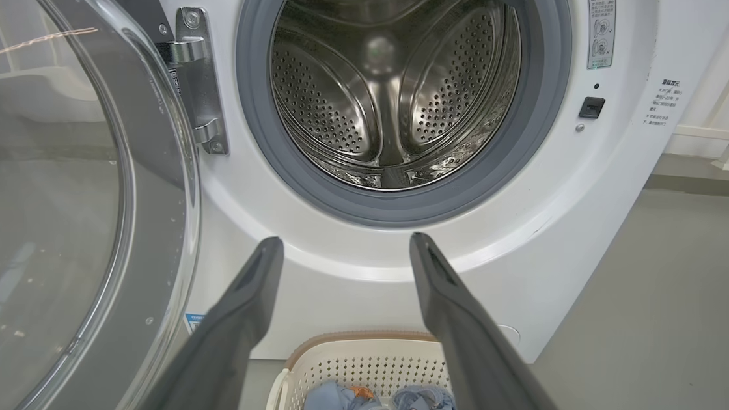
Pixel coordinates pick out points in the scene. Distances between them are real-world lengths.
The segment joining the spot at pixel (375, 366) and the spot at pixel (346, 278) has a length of 15.7 cm.
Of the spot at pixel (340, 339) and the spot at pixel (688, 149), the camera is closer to the spot at pixel (340, 339).
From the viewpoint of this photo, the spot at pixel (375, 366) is 48.1 cm away.
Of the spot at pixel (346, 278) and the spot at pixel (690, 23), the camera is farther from the spot at pixel (346, 278).
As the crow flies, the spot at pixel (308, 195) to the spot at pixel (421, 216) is 13.8 cm.
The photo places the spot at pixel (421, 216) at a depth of 39.4 cm.
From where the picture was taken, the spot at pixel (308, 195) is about 36.8 cm away.
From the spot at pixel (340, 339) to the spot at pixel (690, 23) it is 50.2 cm.
